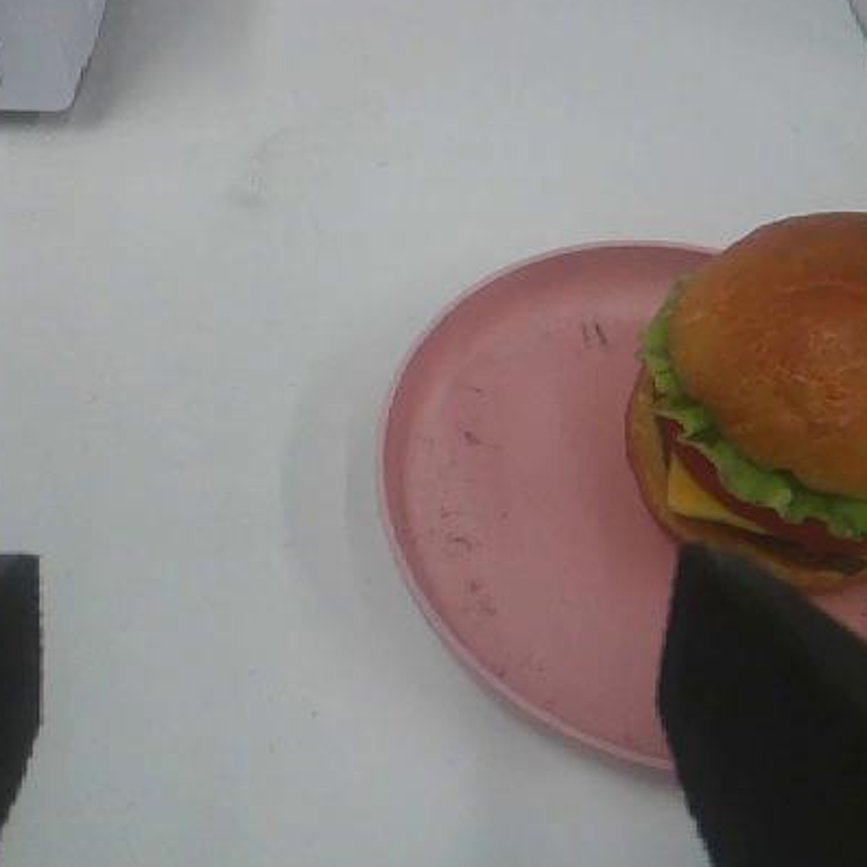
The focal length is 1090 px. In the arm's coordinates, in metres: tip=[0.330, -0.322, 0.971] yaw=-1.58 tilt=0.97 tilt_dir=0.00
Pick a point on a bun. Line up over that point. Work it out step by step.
Bun: at (850, 352)
Spot straight below the gripper: below the image
Offset right in the image ≈ 0.136 m
Offset up in the image ≈ 0.121 m
Image right, in the arm's axes = (cos(yaw), sin(yaw)) = (cos(-1.58), sin(-1.58)) = (-0.009, -1.000)
Image up, in the arm's axes = (-sin(yaw), cos(yaw)) = (1.000, -0.009)
Move = offset right × image right + offset up × image up = 0.136 × (-0.009, -1.000) + 0.121 × (1.000, -0.009) = (0.120, -0.137) m
Target = tip + move = (0.330, -0.322) + (0.120, -0.137) = (0.450, -0.459) m
Length of the move = √(0.120² + (-0.137)²) = 0.182 m
Lined up before moving (within 0.02 m)? 0.182 ≥ 0.02, so no
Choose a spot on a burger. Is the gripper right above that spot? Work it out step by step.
Burger: at (830, 392)
Spot straight below the gripper: below the image
Offset right in the image ≈ 0.132 m
Offset up in the image ≈ 0.114 m
Image right, in the arm's axes = (cos(yaw), sin(yaw)) = (cos(-1.58), sin(-1.58)) = (-0.009, -1.000)
Image up, in the arm's axes = (-sin(yaw), cos(yaw)) = (1.000, -0.009)
Move = offset right × image right + offset up × image up = 0.132 × (-0.009, -1.000) + 0.114 × (1.000, -0.009) = (0.113, -0.133) m
Target = tip + move = (0.330, -0.322) + (0.113, -0.133) = (0.443, -0.455) m
Length of the move = √(0.113² + (-0.133)²) = 0.175 m
Lined up (within 0.02 m)? 0.175 ≥ 0.02, so no
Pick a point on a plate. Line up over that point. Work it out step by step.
Plate: at (536, 560)
Spot straight below the gripper: below the image
Offset right in the image ≈ 0.069 m
Offset up in the image ≈ 0.112 m
Image right, in the arm's axes = (cos(yaw), sin(yaw)) = (cos(-1.58), sin(-1.58)) = (-0.009, -1.000)
Image up, in the arm's axes = (-sin(yaw), cos(yaw)) = (1.000, -0.009)
Move = offset right × image right + offset up × image up = 0.069 × (-0.009, -1.000) + 0.112 × (1.000, -0.009) = (0.111, -0.070) m
Target = tip + move = (0.330, -0.322) + (0.111, -0.070) = (0.441, -0.392) m
Length of the move = √(0.111² + (-0.070)²) = 0.131 m
Lined up before moving (within 0.02 m)? 0.131 ≥ 0.02, so no
